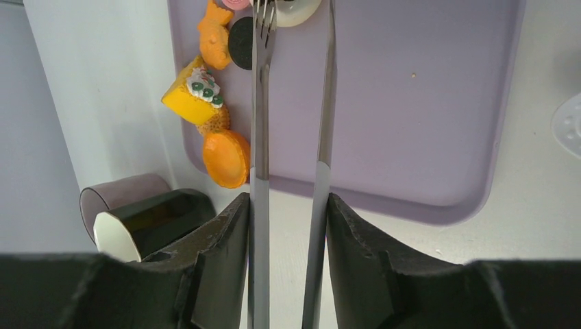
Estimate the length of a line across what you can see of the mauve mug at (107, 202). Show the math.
Real span ≈ 10.3 cm
Edge pixels: (83, 219), (150, 173)
Span in the image = √((150 − 83)² + (219 − 173)²) = 81 px
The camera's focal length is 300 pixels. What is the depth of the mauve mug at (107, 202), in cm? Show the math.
Depth = focal length × real span ÷ span in the image = 300 × 10.3 ÷ 81 = 38.1 cm
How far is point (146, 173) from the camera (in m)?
0.420
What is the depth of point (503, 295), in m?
0.032
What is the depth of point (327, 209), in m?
0.132
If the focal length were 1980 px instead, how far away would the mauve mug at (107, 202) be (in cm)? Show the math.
Depth = focal length × real span ÷ span in the image = 1980 × 10.3 ÷ 81 = 251.8 cm
